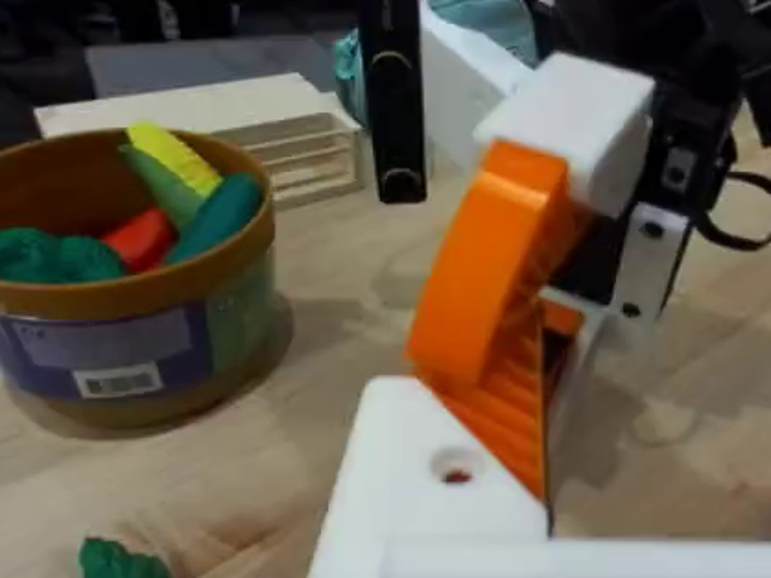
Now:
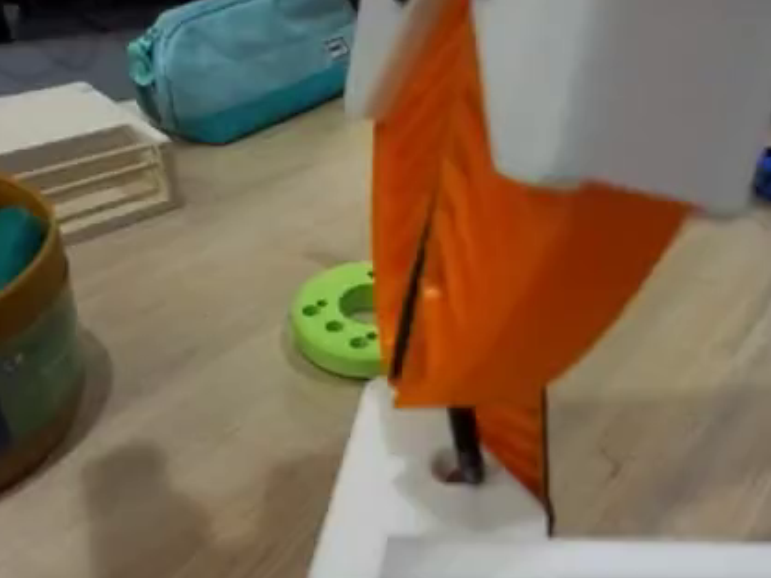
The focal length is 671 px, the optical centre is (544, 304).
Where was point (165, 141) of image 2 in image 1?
[358, 129]
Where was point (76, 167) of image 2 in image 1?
[284, 146]
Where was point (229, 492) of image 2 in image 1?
hidden
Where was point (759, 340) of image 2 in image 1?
out of view
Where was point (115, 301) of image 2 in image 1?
[301, 266]
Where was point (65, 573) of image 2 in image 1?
[242, 490]
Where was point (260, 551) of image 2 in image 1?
hidden
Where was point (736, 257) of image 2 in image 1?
out of view
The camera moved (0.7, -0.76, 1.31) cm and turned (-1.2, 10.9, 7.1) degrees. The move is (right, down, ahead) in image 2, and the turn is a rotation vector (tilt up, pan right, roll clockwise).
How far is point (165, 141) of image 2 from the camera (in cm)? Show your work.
In image 1: (358, 129)
Lens distortion: small
Without the rotation = (358, 129) rotated by (1.2, -10.9, -7.1) degrees = (186, 134)
Shift in x = 186 - 165 = 21 px
Pixels from centre = 186 - 544 = -358 px
Depth = (focal length * move right - pixels from centre * move ahead) / shift = (671 * 0.7 - (-358) * 1.31) / 21 = (469.7 - (-468.98)) / 21 = 938.68 / 21 = 44.7 cm
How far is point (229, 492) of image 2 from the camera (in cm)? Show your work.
In image 1: hidden, so can't triangulate
Depth by eye: about 30.8 cm
